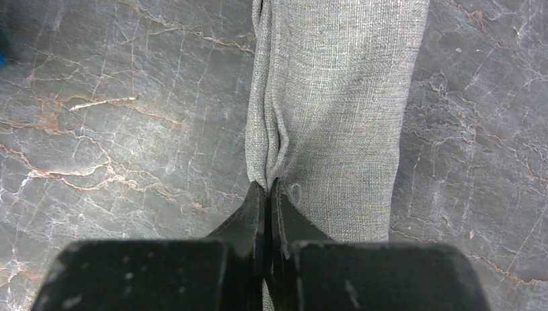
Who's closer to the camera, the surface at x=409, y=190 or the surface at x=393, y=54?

The surface at x=393, y=54.

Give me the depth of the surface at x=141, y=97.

152mm.

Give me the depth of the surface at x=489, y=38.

168mm.

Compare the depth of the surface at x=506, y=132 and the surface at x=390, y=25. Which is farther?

The surface at x=506, y=132.

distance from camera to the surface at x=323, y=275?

32mm.

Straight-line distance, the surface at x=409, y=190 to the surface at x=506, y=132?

69mm.

